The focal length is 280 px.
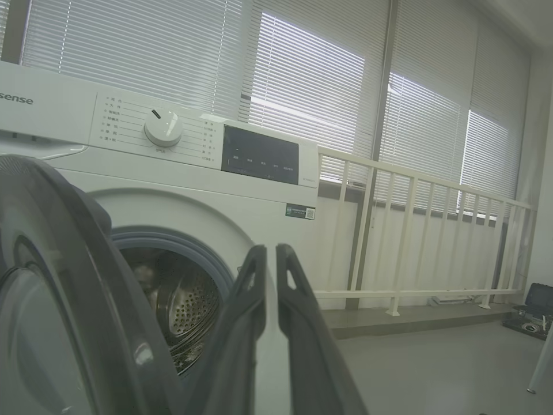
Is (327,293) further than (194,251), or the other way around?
(327,293)

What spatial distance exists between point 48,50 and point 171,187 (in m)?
1.272

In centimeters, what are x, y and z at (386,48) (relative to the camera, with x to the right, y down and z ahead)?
(71.1, -102.8, 186.9)

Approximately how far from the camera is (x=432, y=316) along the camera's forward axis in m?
1.862

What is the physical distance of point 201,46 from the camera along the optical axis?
4.733ft

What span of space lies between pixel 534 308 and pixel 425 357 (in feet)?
4.281

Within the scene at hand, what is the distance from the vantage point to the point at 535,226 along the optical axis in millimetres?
2207

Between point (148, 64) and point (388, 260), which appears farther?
point (388, 260)

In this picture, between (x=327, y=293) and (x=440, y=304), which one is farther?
(x=440, y=304)

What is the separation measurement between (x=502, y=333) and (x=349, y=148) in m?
1.636

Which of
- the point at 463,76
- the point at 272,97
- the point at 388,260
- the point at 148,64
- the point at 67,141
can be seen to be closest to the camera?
the point at 67,141

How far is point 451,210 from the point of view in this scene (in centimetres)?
201.0

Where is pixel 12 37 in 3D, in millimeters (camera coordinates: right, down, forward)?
(-1071, -693, 1139)

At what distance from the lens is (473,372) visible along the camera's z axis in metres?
1.329

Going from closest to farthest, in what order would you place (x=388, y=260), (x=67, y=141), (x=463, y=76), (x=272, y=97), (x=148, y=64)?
(x=67, y=141) → (x=148, y=64) → (x=272, y=97) → (x=388, y=260) → (x=463, y=76)

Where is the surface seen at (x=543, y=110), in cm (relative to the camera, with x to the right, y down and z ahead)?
(221.5, -81.0, 229.8)

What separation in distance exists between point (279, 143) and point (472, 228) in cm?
215.0

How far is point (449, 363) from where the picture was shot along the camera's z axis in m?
1.397

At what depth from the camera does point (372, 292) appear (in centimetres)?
179.9

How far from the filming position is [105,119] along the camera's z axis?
418 millimetres

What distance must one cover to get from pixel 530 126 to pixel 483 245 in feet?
3.785

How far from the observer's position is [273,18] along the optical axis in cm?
158.1

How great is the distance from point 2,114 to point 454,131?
246.1cm
